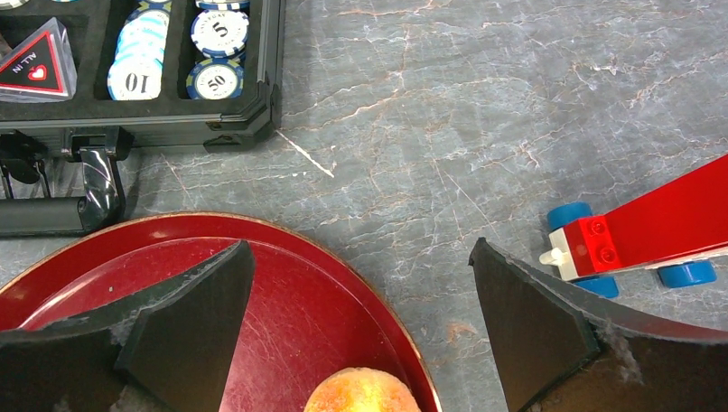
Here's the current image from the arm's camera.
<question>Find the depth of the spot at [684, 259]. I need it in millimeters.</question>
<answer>I'd say 189 mm.</answer>
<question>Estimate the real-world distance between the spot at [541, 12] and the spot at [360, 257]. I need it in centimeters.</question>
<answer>About 26.3 cm, straight-line.</answer>
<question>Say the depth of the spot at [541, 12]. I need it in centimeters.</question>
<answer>Estimated at 33.2 cm.</answer>
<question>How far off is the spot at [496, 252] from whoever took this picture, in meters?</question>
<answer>0.127 m.</answer>
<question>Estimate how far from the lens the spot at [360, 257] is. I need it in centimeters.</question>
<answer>About 26.4 cm.</answer>
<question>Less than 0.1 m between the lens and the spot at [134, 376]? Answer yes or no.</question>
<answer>yes</answer>
